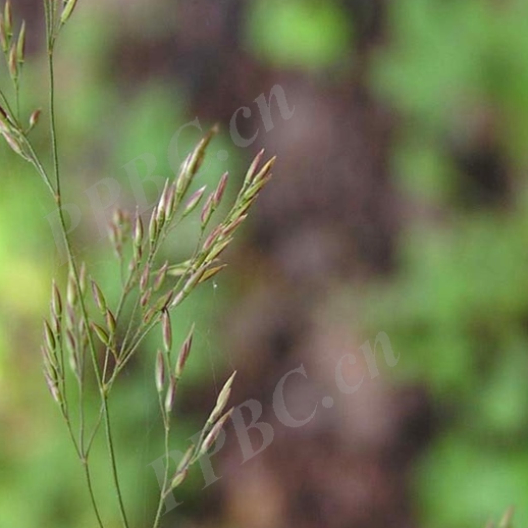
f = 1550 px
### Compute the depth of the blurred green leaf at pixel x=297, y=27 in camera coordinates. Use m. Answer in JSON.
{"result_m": 0.325}

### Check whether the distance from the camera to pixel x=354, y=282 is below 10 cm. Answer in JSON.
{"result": false}

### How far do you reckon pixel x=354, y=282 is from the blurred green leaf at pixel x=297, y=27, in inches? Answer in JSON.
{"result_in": 2.2}

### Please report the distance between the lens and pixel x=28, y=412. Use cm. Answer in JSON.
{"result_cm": 32.3}

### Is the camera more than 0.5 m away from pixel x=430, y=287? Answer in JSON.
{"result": false}

